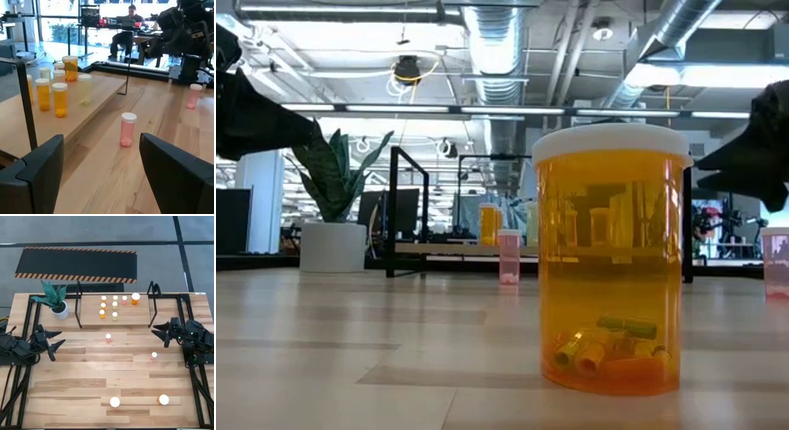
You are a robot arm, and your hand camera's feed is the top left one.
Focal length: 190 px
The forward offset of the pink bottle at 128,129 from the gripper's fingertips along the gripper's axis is 21cm.
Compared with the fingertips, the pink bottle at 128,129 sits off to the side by 7cm to the right.
